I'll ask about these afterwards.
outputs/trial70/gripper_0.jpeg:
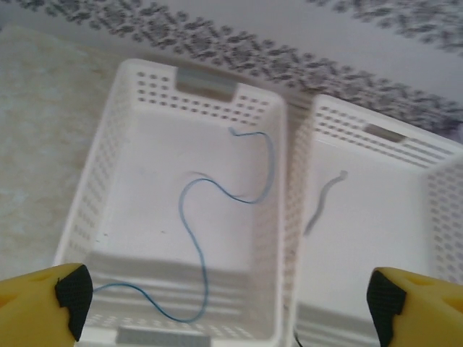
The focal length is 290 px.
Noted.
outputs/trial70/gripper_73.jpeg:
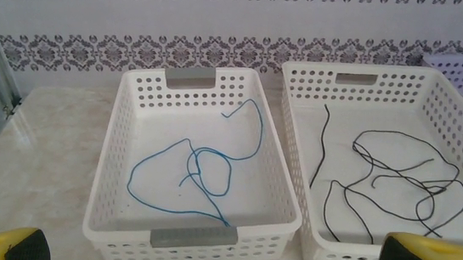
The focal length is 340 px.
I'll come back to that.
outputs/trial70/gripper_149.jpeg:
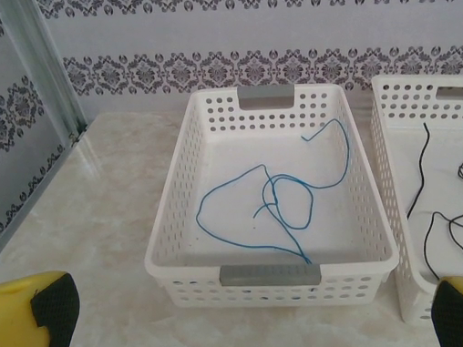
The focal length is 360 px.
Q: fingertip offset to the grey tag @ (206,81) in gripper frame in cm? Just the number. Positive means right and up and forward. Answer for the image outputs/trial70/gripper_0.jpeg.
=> -3, 2, 30
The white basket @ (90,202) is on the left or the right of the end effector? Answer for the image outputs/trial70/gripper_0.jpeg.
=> left
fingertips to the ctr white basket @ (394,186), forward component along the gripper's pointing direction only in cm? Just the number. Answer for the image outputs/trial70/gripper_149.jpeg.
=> 23
